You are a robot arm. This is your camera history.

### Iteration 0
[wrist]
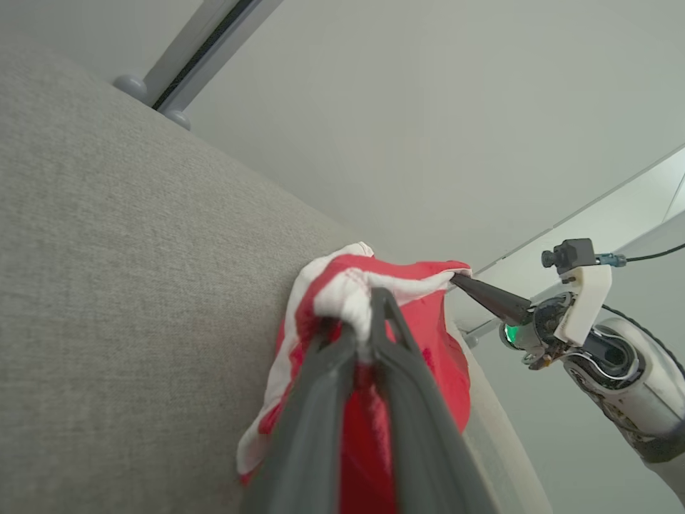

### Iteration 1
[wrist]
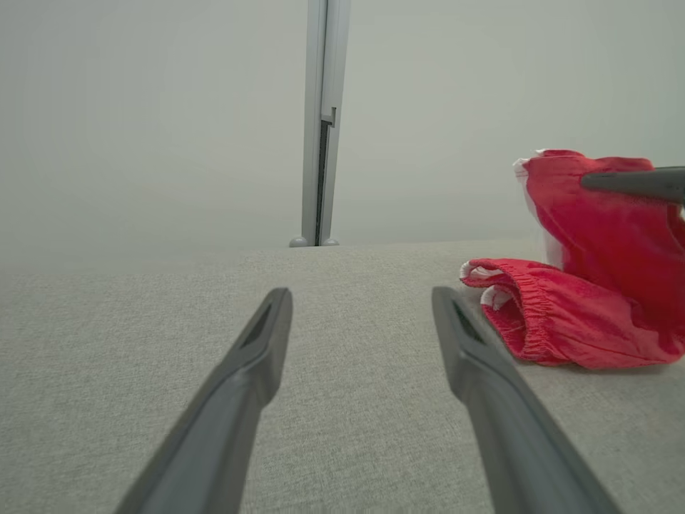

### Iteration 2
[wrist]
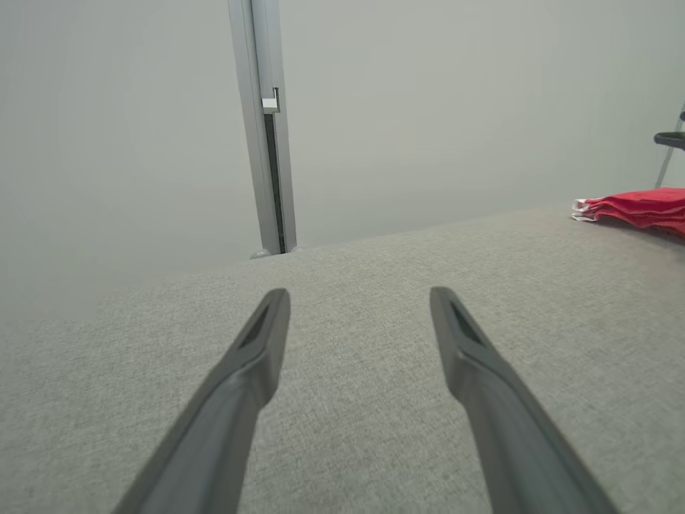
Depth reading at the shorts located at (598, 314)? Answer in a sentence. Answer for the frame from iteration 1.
It's roughly 248 millimeters from the lens.
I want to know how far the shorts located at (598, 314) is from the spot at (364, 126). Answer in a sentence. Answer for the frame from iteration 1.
They're about 541 millimeters apart.
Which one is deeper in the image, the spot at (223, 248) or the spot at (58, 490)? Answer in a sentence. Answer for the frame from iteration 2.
The spot at (223, 248) is further.
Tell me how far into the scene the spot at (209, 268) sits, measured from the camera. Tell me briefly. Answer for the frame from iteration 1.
Somewhere near 375 millimeters.
